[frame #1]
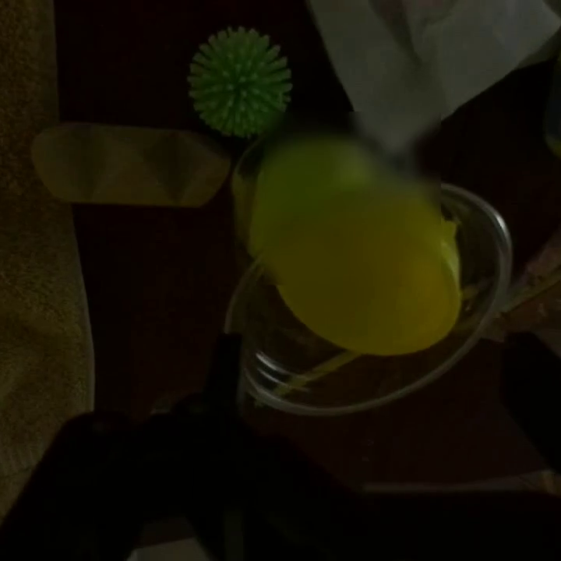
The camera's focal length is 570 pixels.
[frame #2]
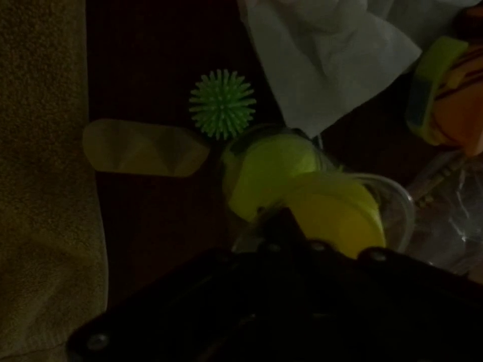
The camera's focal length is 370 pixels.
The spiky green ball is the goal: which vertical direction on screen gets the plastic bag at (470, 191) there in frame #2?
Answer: Up.
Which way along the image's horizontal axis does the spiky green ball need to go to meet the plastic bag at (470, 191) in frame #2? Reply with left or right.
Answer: Right.
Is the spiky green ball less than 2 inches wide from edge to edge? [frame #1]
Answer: Yes.
